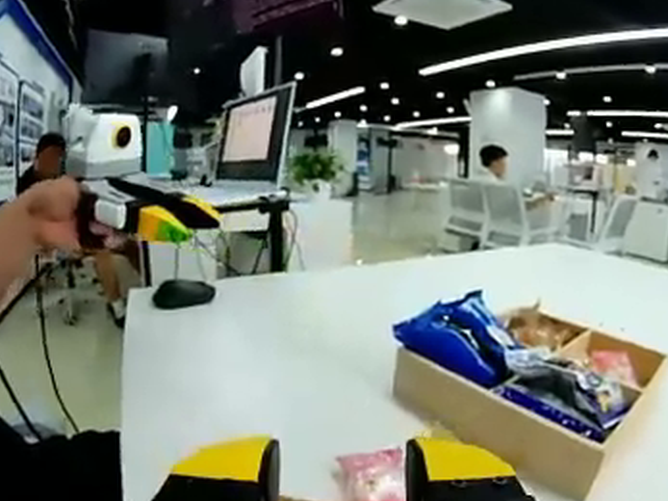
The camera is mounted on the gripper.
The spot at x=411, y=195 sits 4.97 m from the camera.
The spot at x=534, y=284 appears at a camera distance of 0.71 m.
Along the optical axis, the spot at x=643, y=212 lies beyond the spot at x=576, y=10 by 1.08 m.
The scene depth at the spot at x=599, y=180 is 2.98 m.
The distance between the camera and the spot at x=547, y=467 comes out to 0.22 m.
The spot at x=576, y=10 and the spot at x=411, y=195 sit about 2.98 m from each other.
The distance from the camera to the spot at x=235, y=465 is 0.08 m.
